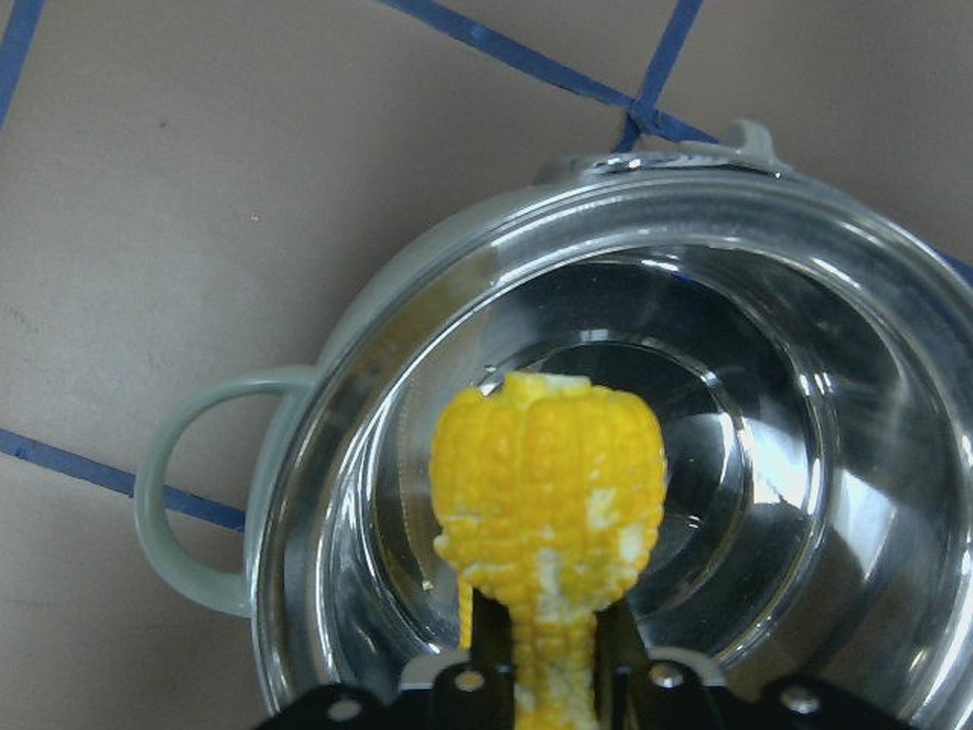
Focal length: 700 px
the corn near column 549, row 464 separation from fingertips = 41 mm.
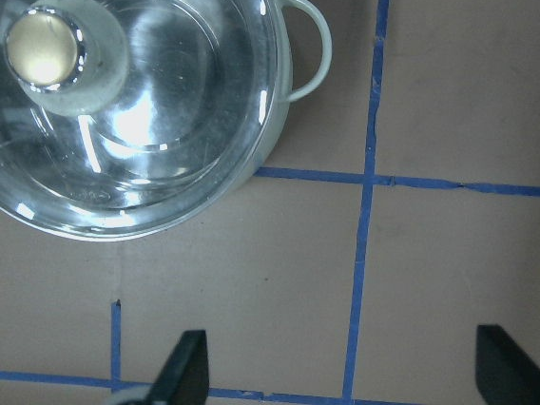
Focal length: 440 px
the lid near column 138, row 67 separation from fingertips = 310 mm.
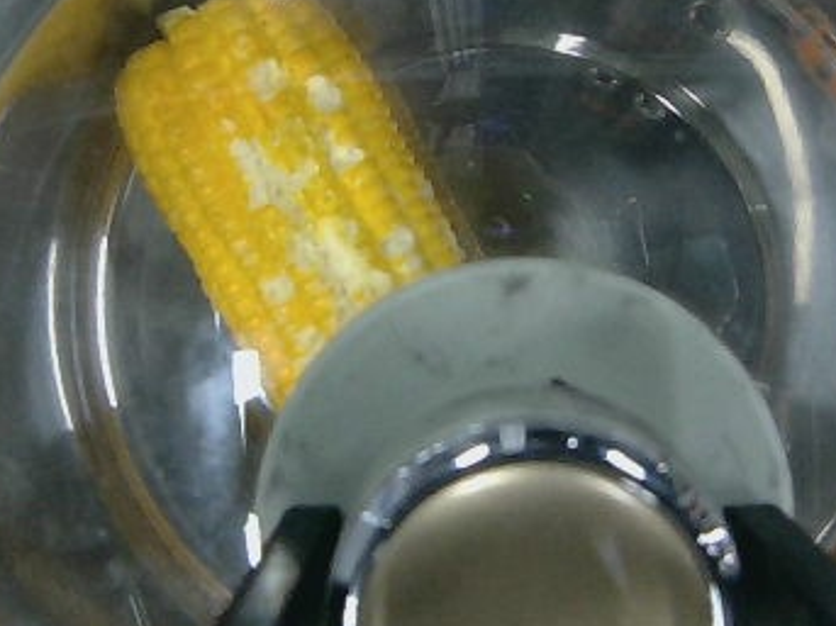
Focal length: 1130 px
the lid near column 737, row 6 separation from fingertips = 134 mm.
